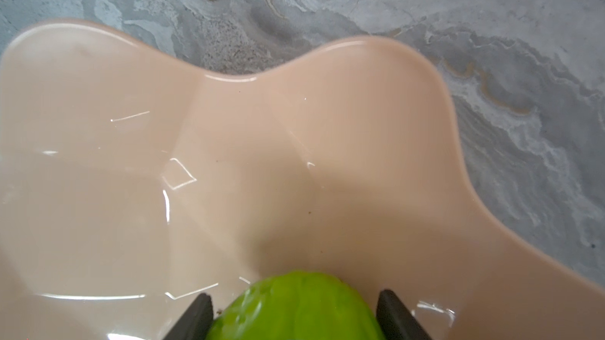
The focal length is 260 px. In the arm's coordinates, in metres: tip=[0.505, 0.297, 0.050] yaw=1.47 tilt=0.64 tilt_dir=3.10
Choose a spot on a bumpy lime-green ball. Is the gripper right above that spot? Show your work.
Bumpy lime-green ball: pixel (296, 339)
Spot straight below the gripper: (295, 307)
Error right in the picture ~ 0.002 m
Error up in the picture ~ 0.003 m
Picture right, in the arm's axes = (cos(yaw), sin(yaw)) = (cos(1.47), sin(1.47)) = (0.101, 0.995)
Picture up, in the arm's axes = (-sin(yaw), cos(yaw)) = (-0.995, 0.101)
Move = error right * picture right + error up * picture up = 0.002 * (0.101, 0.995) + 0.003 * (-0.995, 0.101) = (-0.003, 0.002) m
Goal = tip + move = (0.505, 0.297) + (-0.003, 0.002) = (0.502, 0.299) m
Distance to move = sqrt((-0.003)**2 + 0.002**2) = 0.004 m
Lined up (within 0.02 m)? 0.004 < 0.02, so yes
